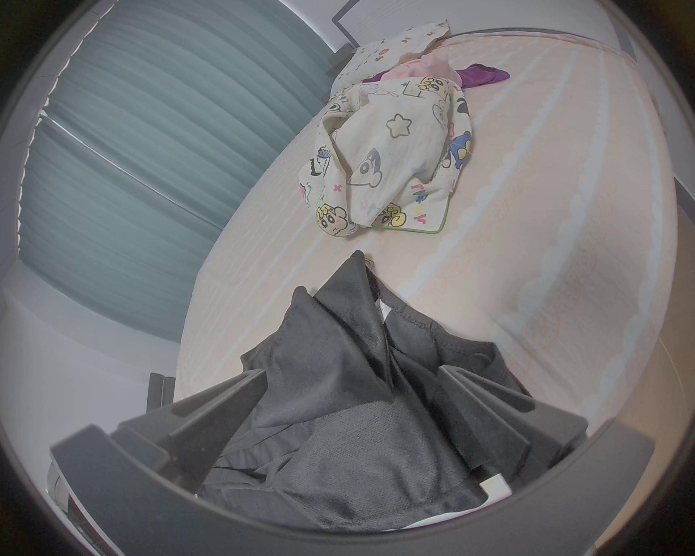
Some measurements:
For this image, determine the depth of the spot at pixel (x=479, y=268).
roughly 0.121 m
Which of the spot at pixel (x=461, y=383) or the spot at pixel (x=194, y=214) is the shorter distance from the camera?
the spot at pixel (x=461, y=383)
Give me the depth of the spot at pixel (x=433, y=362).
roughly 0.111 m
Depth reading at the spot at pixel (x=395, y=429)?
roughly 0.097 m
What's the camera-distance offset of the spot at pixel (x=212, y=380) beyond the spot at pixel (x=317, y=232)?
roughly 0.051 m
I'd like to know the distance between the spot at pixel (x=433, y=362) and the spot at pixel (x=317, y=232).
roughly 0.225 m
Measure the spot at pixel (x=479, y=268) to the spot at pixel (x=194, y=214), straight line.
roughly 1.778 m
